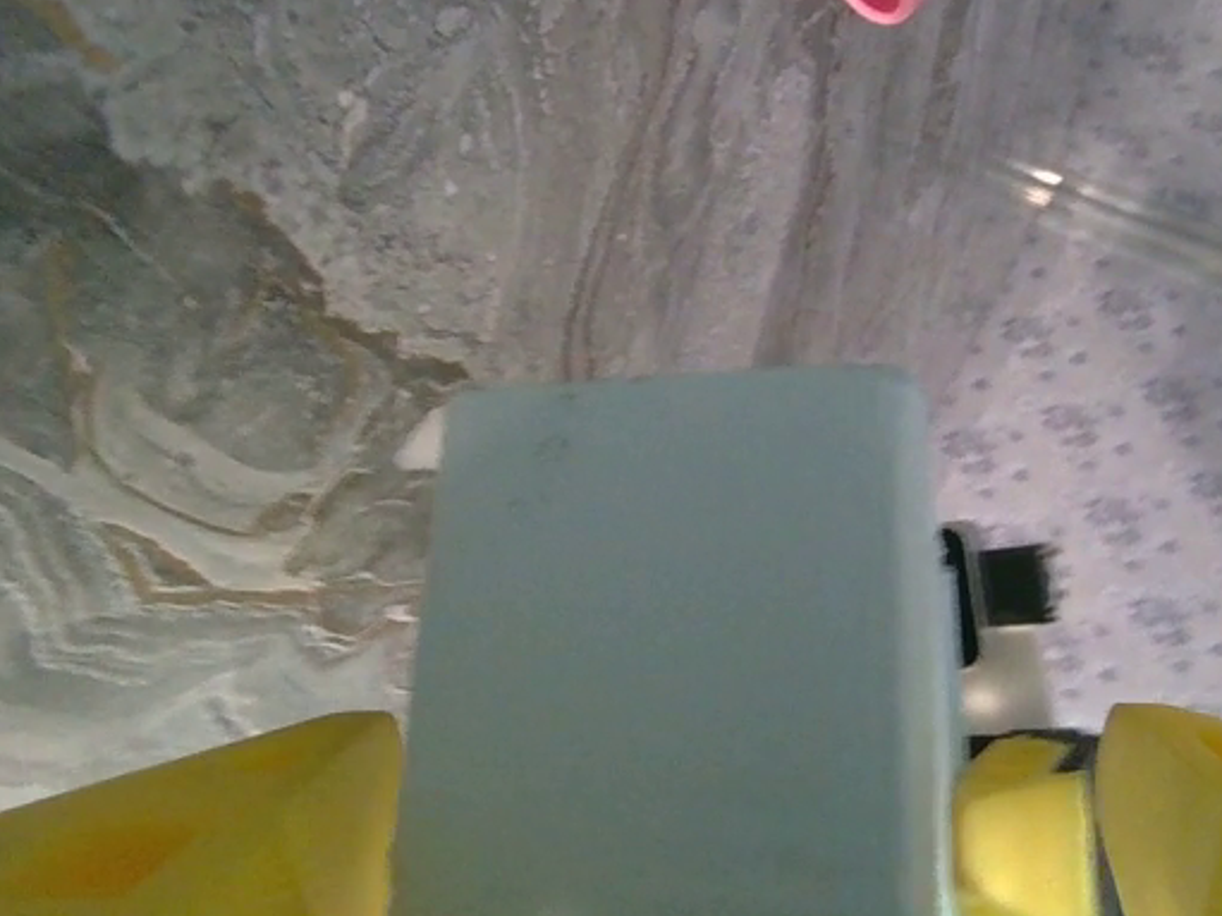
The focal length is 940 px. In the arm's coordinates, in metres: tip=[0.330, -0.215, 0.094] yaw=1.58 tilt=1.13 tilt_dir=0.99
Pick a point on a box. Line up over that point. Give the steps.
Box: pixel (677, 649)
Spot straight below the gripper: (192, 432)
Error right in the picture ≈ 0.003 m
Error up in the picture ≈ 0.012 m (measured in the arm's xy plane; from this camera angle, the point appears below the landing spot)
Picture right, in the arm's axes = (cos(yaw), sin(yaw)) = (cos(1.58), sin(1.58)) = (-0.009, 1.000)
Picture up, in the arm's axes = (-sin(yaw), cos(yaw)) = (-1.000, -0.009)
Move = error right × picture right + error up × picture up = 0.003 × (-0.009, 1.000) + 0.012 × (-1.000, -0.009) = (-0.012, 0.003) m
New position = tip + move = (0.330, -0.215) + (-0.012, 0.003) = (0.318, -0.212) m
Distance to move = √((-0.012)² + 0.003²) = 0.012 m
Lined up to begin with (within 0.02 m)? 0.012 < 0.02, so yes
